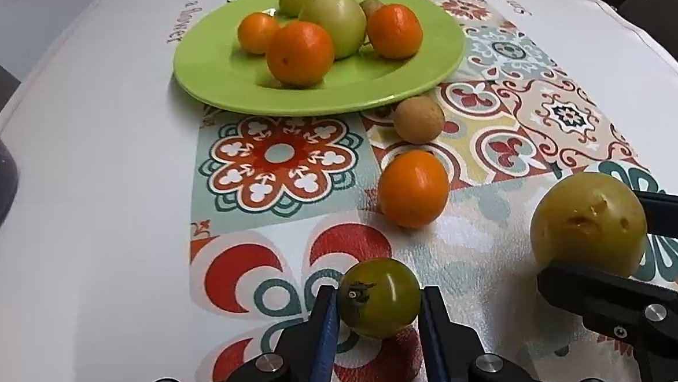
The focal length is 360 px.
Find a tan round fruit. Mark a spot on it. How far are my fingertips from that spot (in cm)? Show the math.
Where the fingertips would meet: pixel (377, 299), depth ≈ 13.1 cm
Tan round fruit: pixel (419, 119), depth ≈ 17.7 cm
Ahead = object depth - fingertip depth = 17.7 - 13.1 = 4.6 cm
Right of the fingertips ≈ 2.1 cm
Down from the fingertips ≈ -7.9 cm
Straight-line distance = √(ahead² + right² + down²) = √(4.6² + 2.1² + (-7.9)²) = 9.4 cm
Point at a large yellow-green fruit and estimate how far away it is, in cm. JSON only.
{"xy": [589, 221], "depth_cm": 10.7}
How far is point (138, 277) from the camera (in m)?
0.137
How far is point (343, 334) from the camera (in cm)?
13.2
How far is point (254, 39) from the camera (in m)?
0.220
